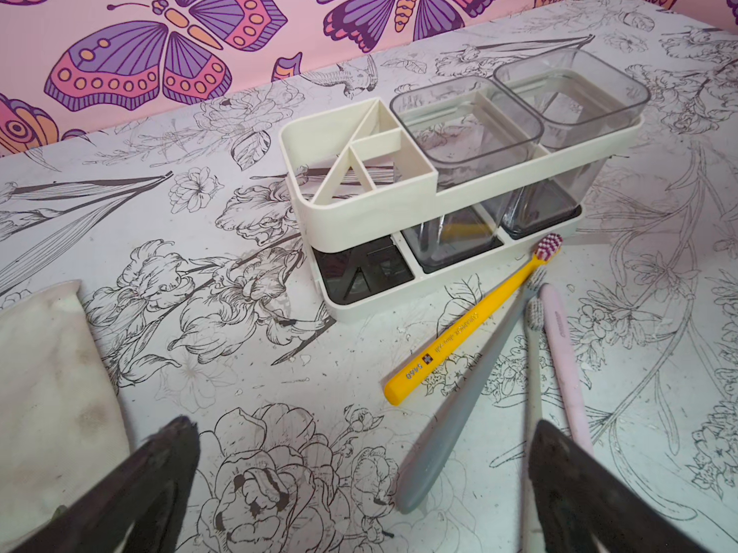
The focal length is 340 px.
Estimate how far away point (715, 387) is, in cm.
21.2
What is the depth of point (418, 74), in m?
0.464
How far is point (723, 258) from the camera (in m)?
0.265
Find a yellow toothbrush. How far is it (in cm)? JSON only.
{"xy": [414, 373], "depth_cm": 21.9}
